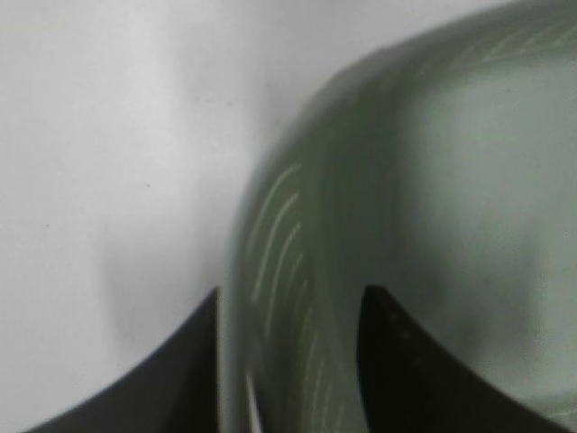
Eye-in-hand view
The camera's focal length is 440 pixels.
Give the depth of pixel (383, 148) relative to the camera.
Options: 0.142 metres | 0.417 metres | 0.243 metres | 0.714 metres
0.142 metres
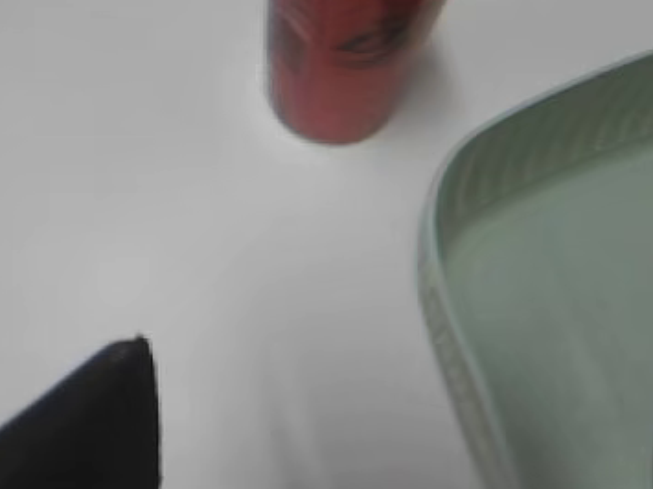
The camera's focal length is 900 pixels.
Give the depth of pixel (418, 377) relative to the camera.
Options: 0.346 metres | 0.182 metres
0.346 metres
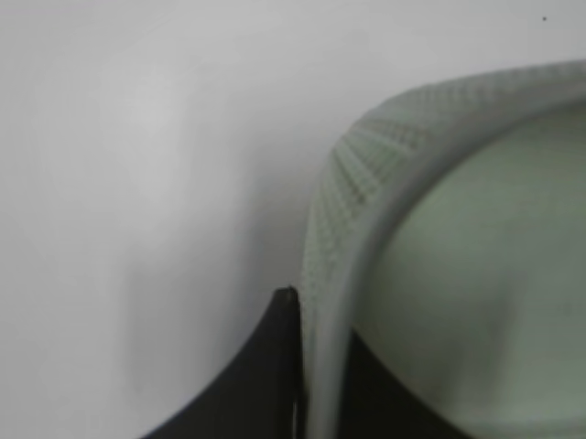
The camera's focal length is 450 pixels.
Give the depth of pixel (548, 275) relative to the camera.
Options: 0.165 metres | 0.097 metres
0.165 metres
